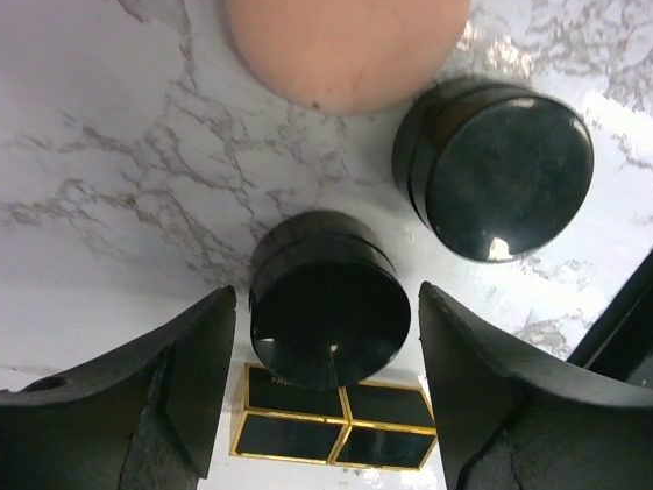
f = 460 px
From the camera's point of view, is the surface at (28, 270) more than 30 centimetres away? no
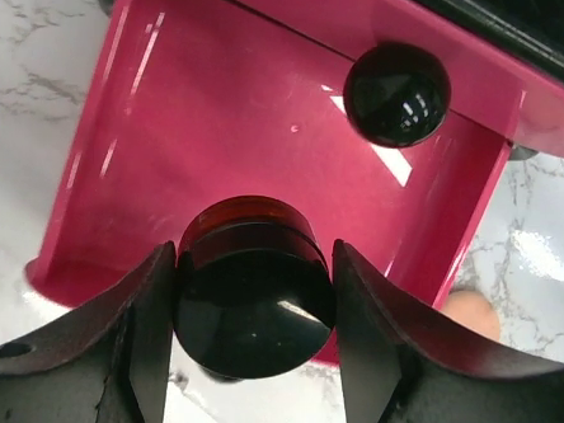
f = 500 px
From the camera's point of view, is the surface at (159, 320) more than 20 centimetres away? no
